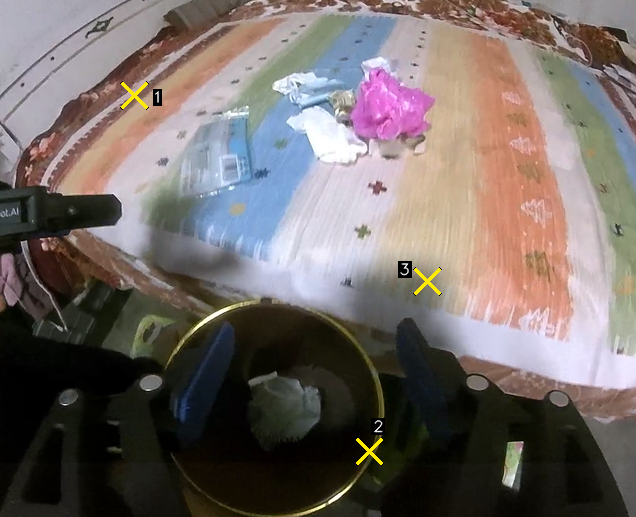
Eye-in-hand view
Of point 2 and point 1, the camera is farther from point 1.
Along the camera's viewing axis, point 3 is 26.7cm out.
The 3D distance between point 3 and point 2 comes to 17.1cm.
